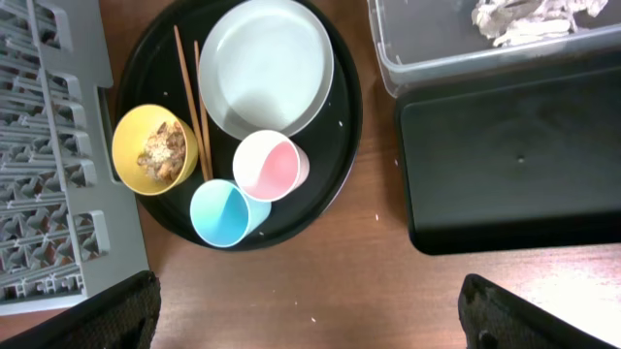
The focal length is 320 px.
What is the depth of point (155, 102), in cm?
46.9
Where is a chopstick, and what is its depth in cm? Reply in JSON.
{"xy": [179, 48], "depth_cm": 45.3}
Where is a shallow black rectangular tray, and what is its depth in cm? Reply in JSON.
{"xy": [509, 137], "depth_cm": 35.6}
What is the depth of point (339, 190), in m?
0.39
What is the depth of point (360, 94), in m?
0.38
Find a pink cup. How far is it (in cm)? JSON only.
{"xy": [270, 160], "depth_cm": 37.2}
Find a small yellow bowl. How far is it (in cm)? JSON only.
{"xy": [143, 119], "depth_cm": 44.2}
